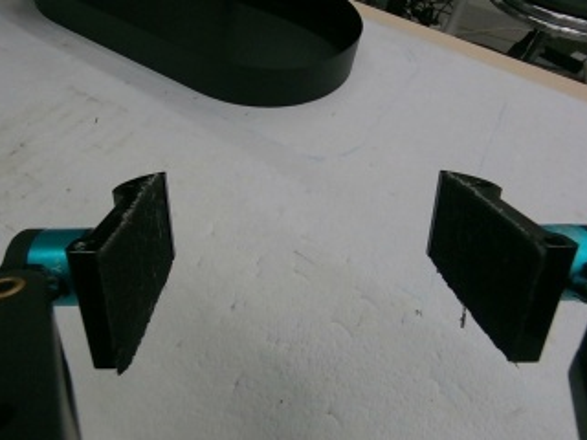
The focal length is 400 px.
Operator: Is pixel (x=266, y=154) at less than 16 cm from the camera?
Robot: no
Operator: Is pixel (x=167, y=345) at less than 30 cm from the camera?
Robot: yes
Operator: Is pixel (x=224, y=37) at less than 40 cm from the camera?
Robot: yes
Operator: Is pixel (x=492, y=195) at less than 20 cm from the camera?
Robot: yes
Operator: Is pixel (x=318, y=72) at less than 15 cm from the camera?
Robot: no
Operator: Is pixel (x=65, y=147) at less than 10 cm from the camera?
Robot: no
